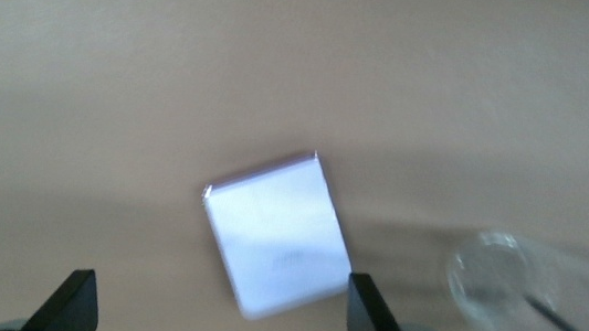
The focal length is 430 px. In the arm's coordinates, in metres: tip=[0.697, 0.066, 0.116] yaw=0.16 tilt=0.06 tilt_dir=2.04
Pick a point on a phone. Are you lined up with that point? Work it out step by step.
Phone: pixel (277, 234)
Spot straight below the gripper: (239, 213)
Gap right in the image ≈ 0.024 m
Gap up in the image ≈ -0.014 m
Image right, in the arm's axes = (cos(yaw), sin(yaw)) = (cos(0.16), sin(0.16)) = (0.987, 0.159)
Image up, in the arm's axes = (-sin(yaw), cos(yaw)) = (-0.159, 0.987)
Move = gap right × image right + gap up × image up = 0.024 × (0.987, 0.159) + (-0.014) × (-0.159, 0.987) = (0.026, -0.010) m
Goal = tip + move = (0.697, 0.066) + (0.026, -0.010) = (0.723, 0.056) m
Distance to move = √(0.026² + (-0.010)²) = 0.028 m
Lined up (within 0.02 m)? 0.028 ≥ 0.02, so no
